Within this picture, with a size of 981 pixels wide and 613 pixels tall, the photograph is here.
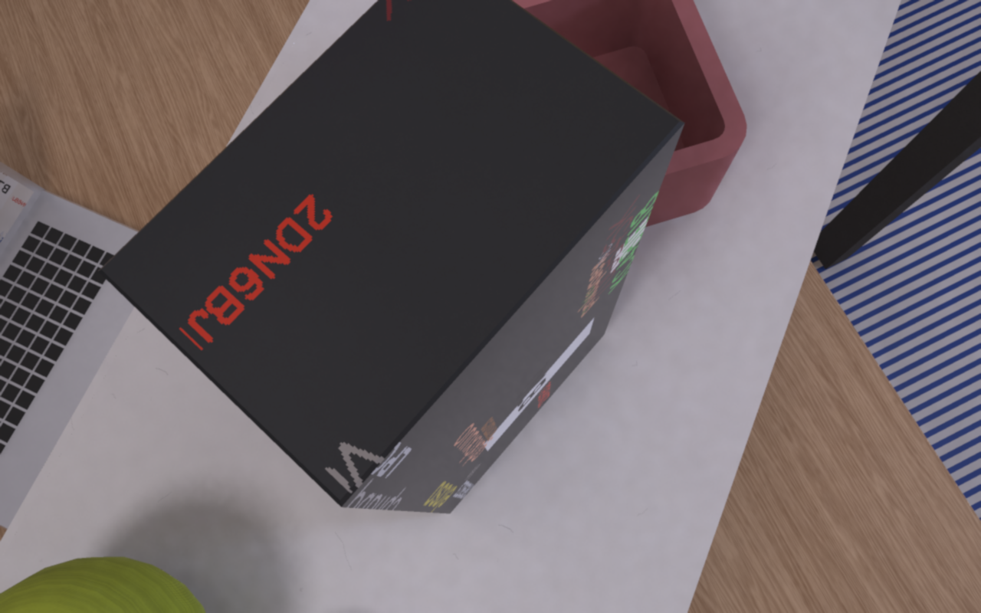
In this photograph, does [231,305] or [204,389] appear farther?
[204,389]

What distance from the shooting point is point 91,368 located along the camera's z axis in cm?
81.2

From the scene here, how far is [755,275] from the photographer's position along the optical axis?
313 mm

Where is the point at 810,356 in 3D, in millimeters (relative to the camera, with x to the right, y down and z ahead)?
(333, 52, 784)

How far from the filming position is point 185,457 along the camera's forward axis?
0.306m

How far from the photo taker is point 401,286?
0.137 m

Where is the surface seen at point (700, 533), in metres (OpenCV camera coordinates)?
(0.080, 0.086, 0.287)

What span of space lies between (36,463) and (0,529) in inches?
2.99

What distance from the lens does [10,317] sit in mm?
833

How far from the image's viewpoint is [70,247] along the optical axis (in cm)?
85.1

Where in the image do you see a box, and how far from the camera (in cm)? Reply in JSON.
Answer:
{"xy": [408, 246], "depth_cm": 13.9}

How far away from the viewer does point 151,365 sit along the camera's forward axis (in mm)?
317

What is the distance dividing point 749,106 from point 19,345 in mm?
807

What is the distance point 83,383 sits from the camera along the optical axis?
2.651 ft

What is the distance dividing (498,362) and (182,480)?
203mm

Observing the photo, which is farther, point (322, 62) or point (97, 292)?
point (97, 292)

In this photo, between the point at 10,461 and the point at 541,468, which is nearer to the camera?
the point at 541,468

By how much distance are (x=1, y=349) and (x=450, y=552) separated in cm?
74.4
